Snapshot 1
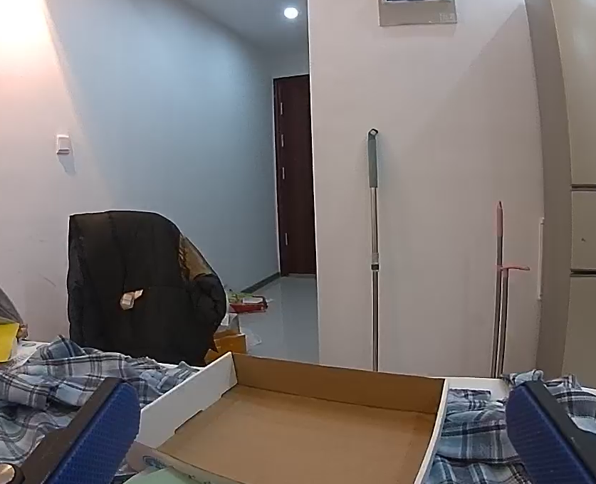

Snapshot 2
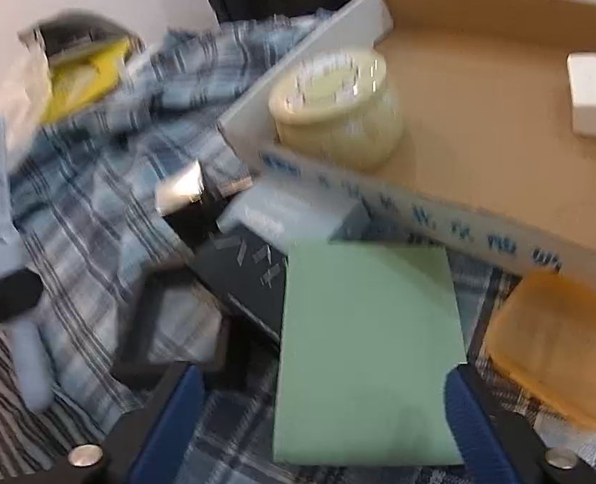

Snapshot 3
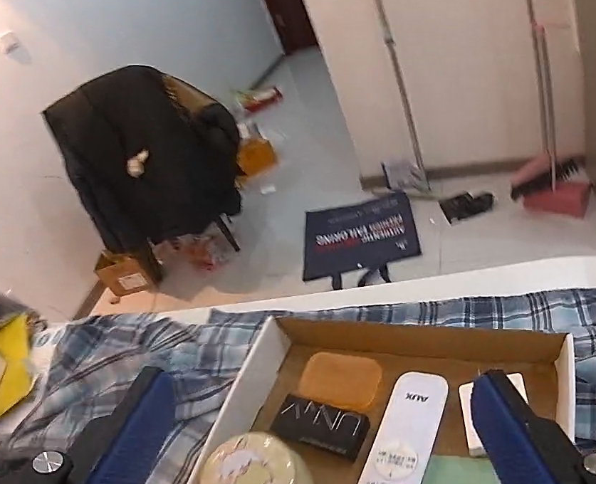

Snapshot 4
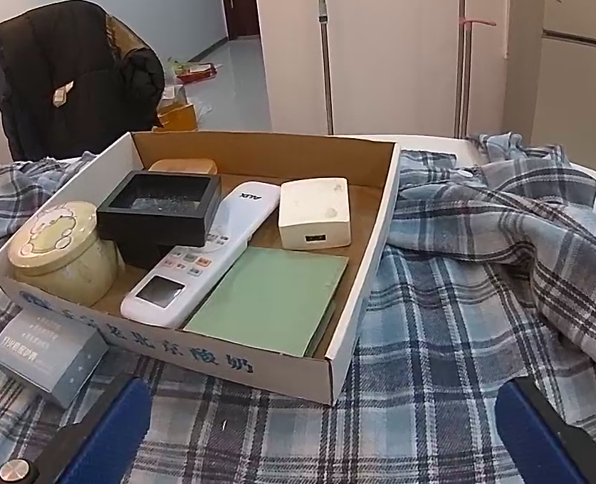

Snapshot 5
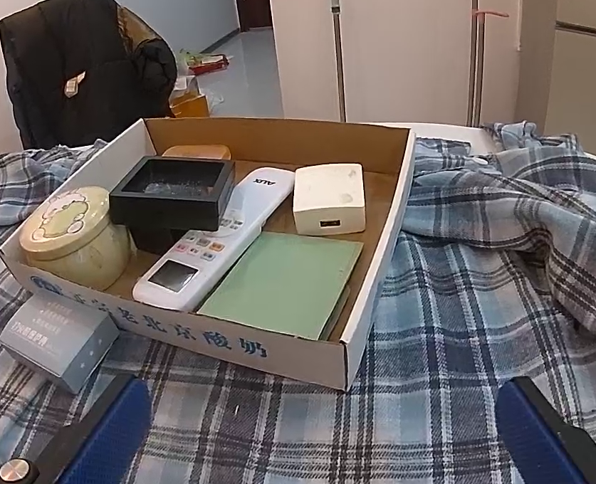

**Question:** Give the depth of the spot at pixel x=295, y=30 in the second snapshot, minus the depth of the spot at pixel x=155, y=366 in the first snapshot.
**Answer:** -14 cm

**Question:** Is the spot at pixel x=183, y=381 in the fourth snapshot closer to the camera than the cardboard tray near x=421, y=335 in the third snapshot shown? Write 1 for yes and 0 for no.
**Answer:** 1

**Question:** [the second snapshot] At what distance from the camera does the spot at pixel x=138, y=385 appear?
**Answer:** 19 cm

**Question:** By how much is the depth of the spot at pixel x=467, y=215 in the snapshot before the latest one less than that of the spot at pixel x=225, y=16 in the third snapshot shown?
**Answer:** 301 cm

